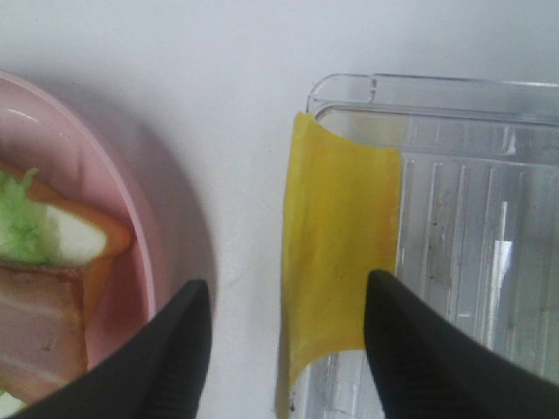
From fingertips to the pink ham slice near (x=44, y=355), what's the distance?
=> Approx. 4.0in
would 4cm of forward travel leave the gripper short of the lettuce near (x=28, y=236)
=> Yes
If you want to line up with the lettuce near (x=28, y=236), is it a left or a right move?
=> Left
